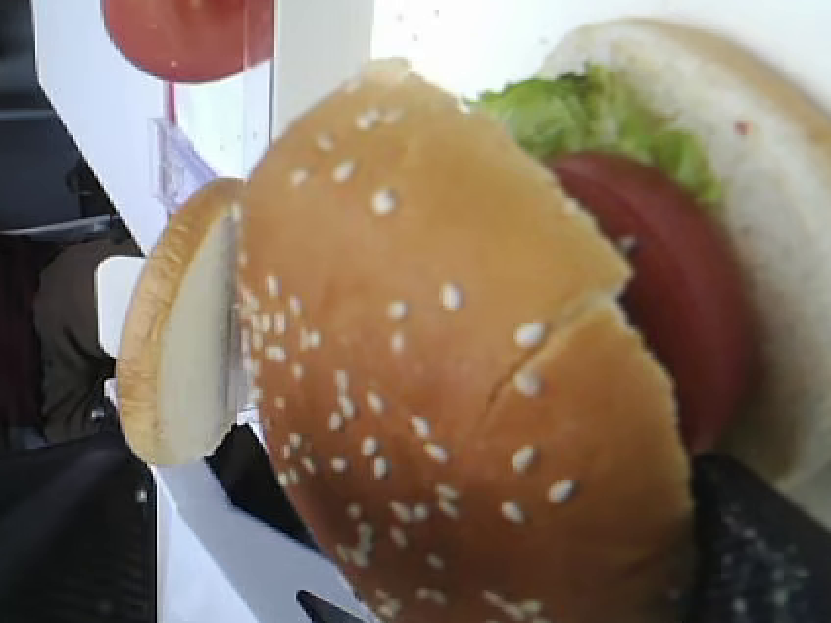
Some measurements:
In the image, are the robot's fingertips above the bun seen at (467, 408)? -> no
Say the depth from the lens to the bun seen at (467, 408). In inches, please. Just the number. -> 4.1
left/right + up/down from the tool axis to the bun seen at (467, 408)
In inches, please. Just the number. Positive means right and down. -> [+0.2, -0.9]
